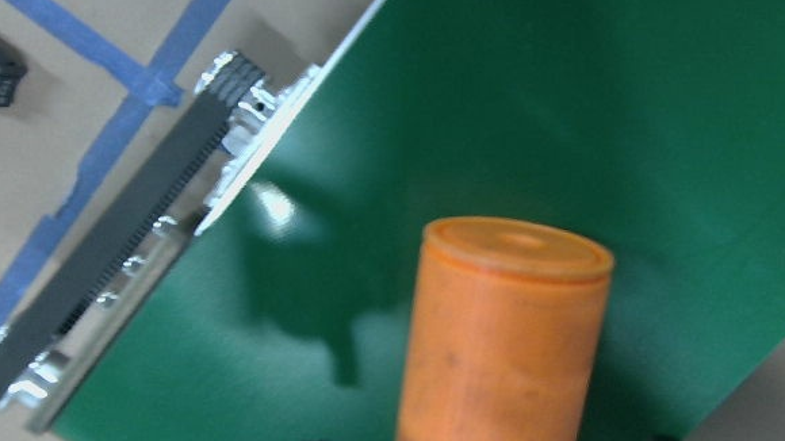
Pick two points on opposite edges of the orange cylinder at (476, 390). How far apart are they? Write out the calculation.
Real size ≈ 4.5 cm
Endpoints: (404, 380), (583, 405)
Size in the image = √((583 − 404)² + (405 − 380)²) = 181 px
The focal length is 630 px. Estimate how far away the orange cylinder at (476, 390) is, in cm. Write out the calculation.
Depth = focal length × real size / size in the image = 630 × 4.5 / 181 = 15.7 cm
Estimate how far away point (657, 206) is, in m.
0.17
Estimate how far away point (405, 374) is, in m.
0.17
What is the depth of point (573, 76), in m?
0.16
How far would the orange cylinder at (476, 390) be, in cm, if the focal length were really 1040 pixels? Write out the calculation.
Depth = focal length × real size / size in the image = 1040 × 4.5 / 181 = 25.9 cm
